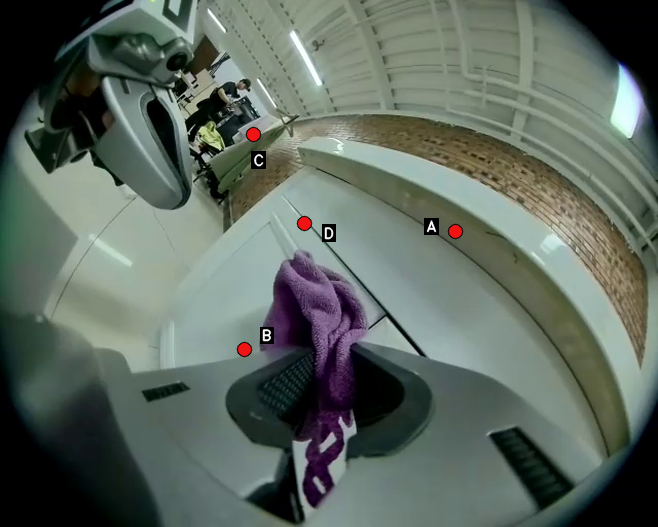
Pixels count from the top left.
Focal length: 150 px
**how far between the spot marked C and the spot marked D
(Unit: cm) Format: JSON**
{"answer_cm": 248.9}

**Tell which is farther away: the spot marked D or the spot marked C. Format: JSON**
{"answer": "spot marked C"}

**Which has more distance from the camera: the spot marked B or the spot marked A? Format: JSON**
{"answer": "spot marked B"}

